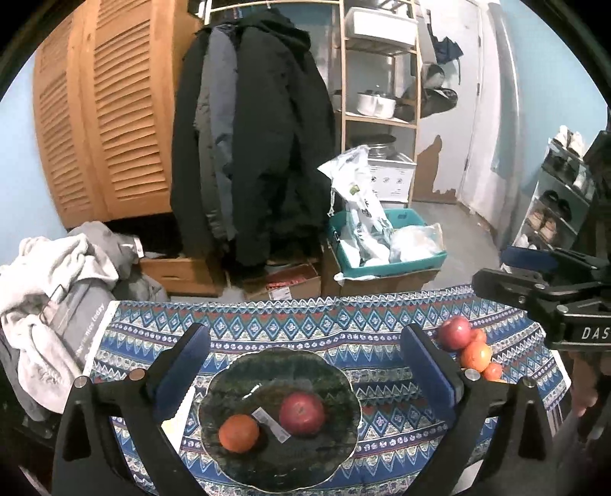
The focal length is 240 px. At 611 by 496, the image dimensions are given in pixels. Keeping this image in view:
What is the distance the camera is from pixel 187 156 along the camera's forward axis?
0.517 m

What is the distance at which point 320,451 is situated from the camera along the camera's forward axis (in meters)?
0.265

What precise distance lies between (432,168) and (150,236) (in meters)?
1.935

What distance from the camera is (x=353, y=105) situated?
32.88 inches

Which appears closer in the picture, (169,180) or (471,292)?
(471,292)

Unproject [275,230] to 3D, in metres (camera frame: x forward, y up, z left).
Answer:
(0.730, 0.086, 0.089)

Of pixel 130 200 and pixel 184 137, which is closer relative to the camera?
pixel 184 137

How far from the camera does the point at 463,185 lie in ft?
5.325

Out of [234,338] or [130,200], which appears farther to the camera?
[130,200]

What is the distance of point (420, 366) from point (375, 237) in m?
0.630

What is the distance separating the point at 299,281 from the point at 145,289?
2.055 ft

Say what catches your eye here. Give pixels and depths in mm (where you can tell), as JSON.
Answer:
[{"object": "dark glass plate", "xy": [305, 366]}, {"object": "patterned tablecloth", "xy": [305, 316], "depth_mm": 463}, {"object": "small white label", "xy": [272, 424], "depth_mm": 303}, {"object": "red apple", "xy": [301, 414], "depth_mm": 271}]

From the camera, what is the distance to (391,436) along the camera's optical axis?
262 millimetres

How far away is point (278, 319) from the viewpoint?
45.6 cm

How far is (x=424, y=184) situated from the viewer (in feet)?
5.421

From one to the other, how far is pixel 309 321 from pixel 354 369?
0.139 m

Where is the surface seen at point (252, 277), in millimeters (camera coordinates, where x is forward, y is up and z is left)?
(900, -79, 203)

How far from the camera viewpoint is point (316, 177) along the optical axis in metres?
0.611
